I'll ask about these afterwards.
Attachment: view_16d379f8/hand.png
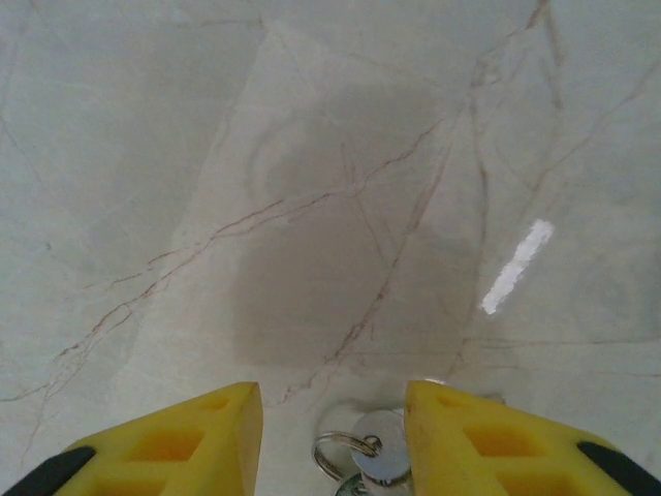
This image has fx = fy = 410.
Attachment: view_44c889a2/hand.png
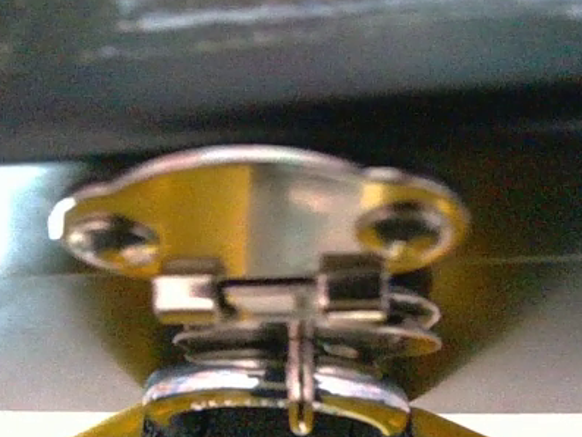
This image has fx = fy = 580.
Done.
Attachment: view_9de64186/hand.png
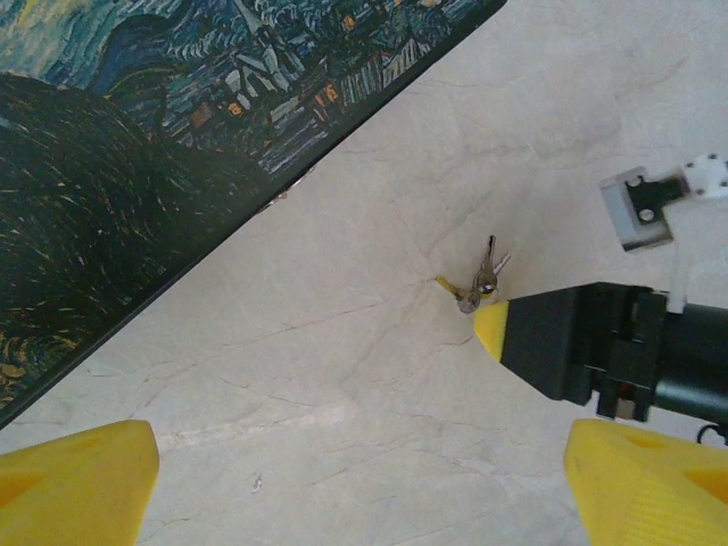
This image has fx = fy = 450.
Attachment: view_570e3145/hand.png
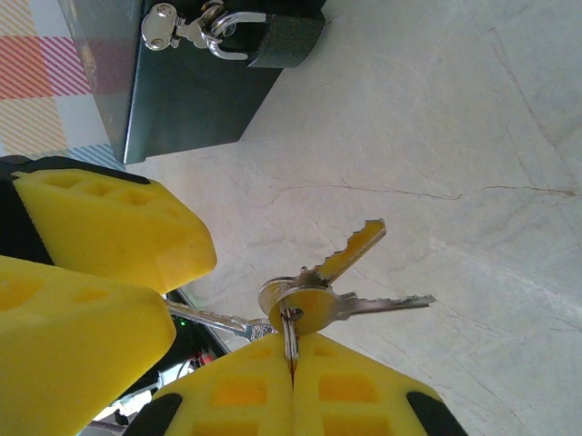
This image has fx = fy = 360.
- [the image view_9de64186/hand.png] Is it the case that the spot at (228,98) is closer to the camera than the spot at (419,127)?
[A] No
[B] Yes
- B
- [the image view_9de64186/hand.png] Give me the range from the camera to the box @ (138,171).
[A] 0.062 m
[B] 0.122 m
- B
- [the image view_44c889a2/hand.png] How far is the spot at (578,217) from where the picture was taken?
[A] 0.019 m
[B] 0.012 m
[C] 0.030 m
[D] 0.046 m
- D
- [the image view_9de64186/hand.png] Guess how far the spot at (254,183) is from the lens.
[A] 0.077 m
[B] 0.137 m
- B
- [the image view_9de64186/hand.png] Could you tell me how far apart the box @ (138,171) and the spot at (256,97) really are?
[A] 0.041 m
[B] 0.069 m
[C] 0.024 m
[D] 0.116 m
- A
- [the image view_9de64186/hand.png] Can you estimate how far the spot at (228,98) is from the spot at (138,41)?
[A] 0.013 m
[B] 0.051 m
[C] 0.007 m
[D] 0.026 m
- D
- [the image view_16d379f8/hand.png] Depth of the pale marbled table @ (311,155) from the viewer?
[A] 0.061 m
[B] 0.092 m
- B
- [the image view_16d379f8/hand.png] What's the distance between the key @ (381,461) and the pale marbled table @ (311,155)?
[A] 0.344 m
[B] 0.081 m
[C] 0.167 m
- B
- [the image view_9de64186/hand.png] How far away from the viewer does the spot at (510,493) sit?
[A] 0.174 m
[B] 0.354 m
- B
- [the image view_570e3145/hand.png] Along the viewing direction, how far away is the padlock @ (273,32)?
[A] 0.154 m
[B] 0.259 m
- A
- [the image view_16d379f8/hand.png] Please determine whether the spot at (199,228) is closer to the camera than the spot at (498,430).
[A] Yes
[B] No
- B
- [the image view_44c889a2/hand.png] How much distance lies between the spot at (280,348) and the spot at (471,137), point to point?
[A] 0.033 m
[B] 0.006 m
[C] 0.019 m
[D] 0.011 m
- A
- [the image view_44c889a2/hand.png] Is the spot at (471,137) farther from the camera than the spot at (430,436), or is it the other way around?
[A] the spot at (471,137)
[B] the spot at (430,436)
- B
